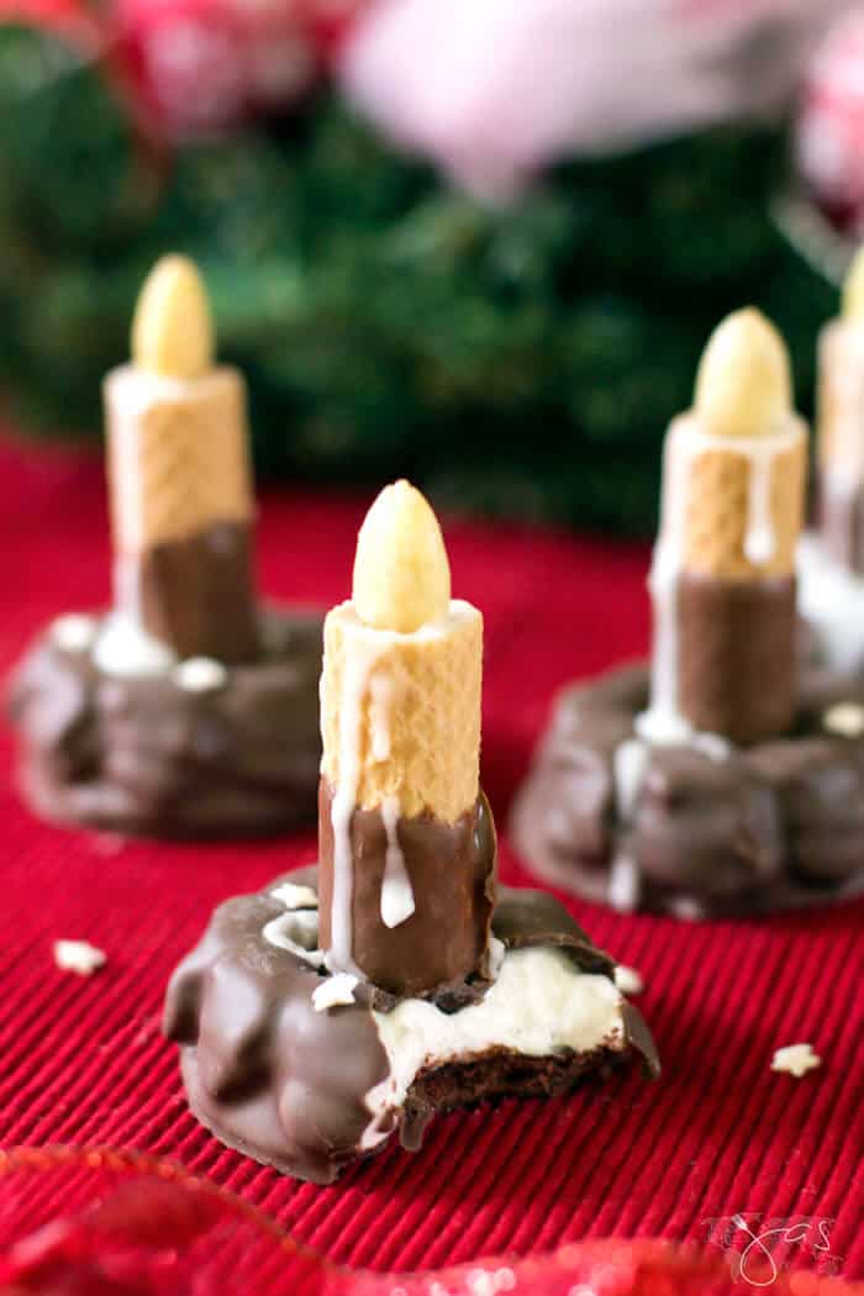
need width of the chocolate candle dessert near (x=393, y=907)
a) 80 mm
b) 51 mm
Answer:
b
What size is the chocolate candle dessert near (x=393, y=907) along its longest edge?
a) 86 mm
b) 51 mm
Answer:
a
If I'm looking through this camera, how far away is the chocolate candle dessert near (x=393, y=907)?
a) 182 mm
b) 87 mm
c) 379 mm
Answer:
c
